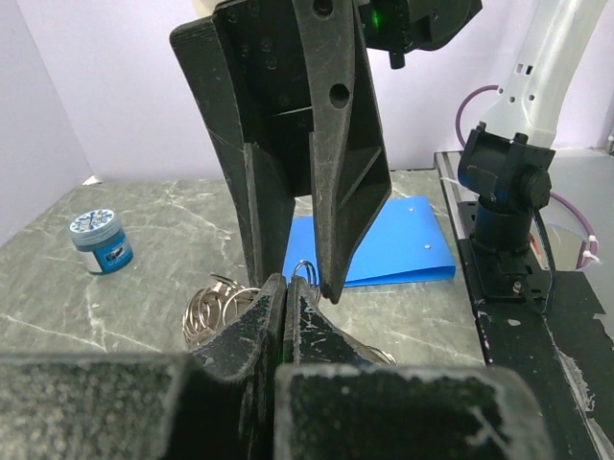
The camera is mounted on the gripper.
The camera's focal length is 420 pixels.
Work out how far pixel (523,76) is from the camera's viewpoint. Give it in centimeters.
39.9 centimeters

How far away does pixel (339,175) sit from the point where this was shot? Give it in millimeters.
165 millimeters

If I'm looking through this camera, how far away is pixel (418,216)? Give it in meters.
0.566 meters

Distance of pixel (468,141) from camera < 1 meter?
Yep

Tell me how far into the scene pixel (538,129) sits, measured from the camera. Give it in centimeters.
40.2 centimeters

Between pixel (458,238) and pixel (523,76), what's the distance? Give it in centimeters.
21.8 centimeters

